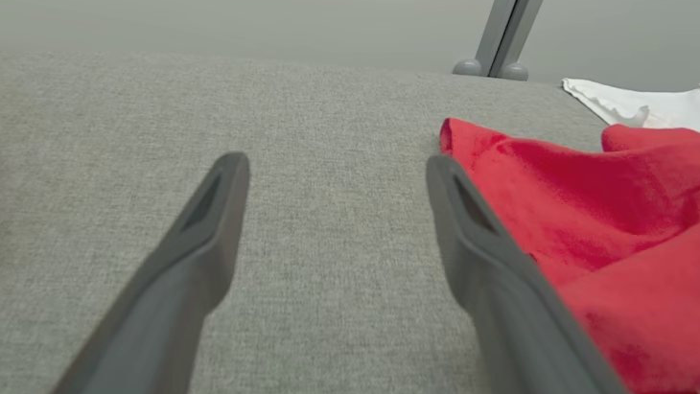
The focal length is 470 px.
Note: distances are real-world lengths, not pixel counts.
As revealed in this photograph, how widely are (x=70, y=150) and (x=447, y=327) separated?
0.186 m

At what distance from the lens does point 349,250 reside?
0.197 metres

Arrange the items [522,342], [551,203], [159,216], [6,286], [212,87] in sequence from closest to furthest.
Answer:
[522,342] < [6,286] < [159,216] < [551,203] < [212,87]

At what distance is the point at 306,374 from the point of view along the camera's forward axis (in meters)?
0.159

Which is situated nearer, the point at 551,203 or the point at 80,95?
the point at 551,203

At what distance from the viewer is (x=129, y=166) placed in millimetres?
217

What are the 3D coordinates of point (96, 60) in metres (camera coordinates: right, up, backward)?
(-0.168, 0.090, -0.300)

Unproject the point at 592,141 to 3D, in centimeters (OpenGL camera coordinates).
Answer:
(15.1, 3.4, -28.9)

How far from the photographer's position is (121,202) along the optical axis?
200mm

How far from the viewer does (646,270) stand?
0.155m

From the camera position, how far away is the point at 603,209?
219mm

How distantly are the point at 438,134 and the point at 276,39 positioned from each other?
39.7 centimetres

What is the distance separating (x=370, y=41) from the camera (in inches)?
23.89

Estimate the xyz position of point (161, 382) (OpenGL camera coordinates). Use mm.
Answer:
(-25, -25, -66)

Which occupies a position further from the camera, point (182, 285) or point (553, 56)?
point (553, 56)

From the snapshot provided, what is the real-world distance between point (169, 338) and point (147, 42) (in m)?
0.612

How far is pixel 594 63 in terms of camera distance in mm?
653

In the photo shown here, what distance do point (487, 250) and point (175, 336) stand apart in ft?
0.164

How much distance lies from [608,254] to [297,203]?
0.442 feet

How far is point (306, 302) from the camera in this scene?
6.97 inches

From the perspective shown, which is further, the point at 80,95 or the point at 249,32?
the point at 249,32

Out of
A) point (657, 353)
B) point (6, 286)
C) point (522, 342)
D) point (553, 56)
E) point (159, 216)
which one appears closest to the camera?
point (522, 342)

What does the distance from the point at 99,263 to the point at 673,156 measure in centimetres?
24.0
